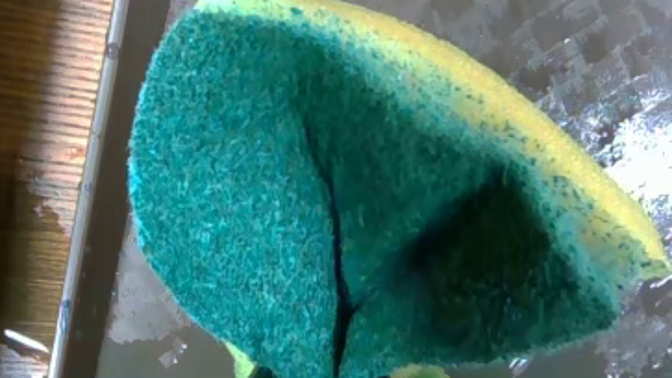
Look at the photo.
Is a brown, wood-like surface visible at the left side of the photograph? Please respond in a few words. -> Yes, it is visible.
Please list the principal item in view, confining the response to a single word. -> Sponge
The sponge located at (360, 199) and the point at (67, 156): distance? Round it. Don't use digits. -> Thirteen centimetres
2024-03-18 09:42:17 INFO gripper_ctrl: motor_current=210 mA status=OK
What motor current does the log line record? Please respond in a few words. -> 210 mA
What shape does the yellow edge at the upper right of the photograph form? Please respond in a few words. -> A curved arc
